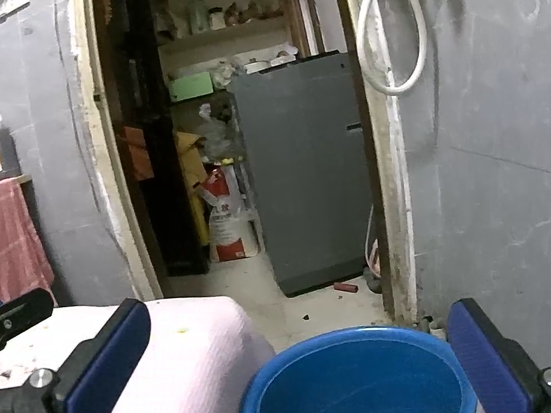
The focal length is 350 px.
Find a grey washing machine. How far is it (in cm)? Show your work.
Pixel: (307, 173)
Opposite edges: (287, 63), (329, 283)
Span in the image = sqrt((329 - 287)**2 + (283 - 63)**2) = 224 px
Real span ~ 83.3 cm
Depth = focal length * real span / span in the image = 350 * 83.3 / 224 = 130.2 cm
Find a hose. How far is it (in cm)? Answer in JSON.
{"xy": [421, 33], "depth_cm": 66.9}
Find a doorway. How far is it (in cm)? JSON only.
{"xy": [233, 99], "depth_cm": 111.3}
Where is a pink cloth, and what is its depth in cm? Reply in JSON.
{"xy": [183, 411], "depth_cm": 25.4}
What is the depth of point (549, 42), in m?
0.378
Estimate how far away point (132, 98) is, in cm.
149.1
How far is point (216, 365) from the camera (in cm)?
32.3
